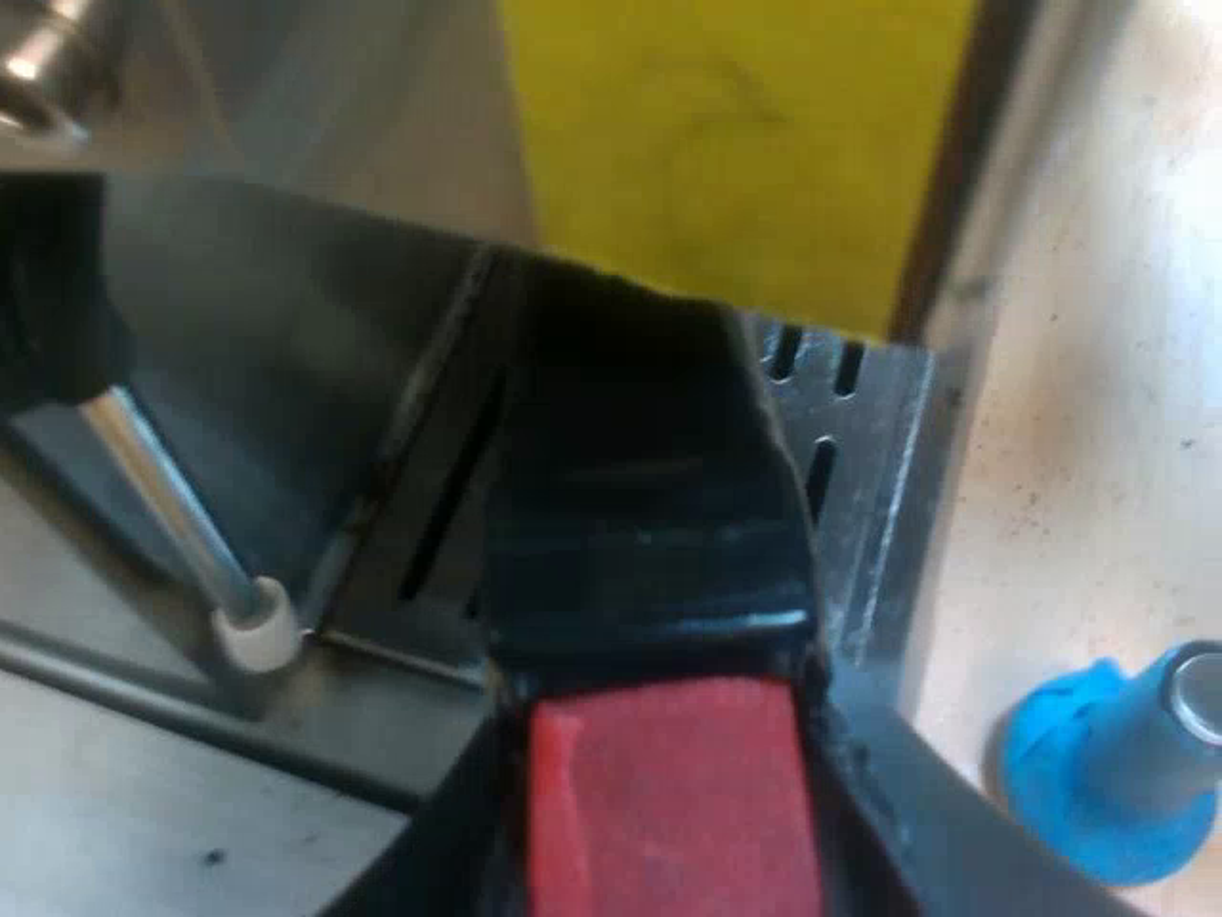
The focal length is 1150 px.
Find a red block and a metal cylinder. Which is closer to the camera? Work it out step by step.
Red block: at (673, 810), depth ≈ 8.7 cm
Metal cylinder: at (1152, 749), depth ≈ 24.3 cm
Comparison: 8.7 < 24.3
Closer: red block
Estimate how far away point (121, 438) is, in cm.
16.2
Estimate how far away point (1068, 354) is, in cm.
33.9
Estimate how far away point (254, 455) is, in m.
0.225
